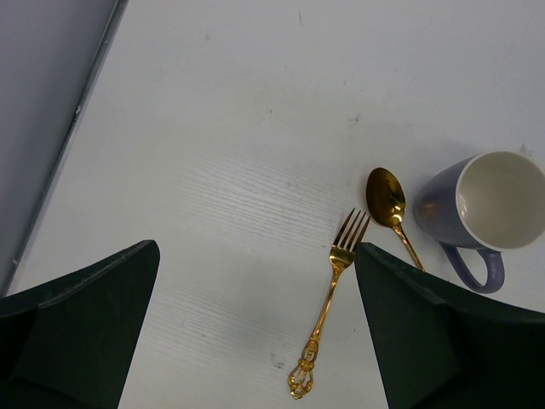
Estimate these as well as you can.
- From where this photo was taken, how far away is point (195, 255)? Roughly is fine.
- roughly 35 cm
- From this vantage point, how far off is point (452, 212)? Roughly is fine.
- roughly 27 cm
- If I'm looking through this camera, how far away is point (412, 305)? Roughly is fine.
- roughly 9 cm
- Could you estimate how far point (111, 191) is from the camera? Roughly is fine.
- roughly 36 cm
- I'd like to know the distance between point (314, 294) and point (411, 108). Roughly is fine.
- roughly 23 cm
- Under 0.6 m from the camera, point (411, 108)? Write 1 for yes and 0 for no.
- 1
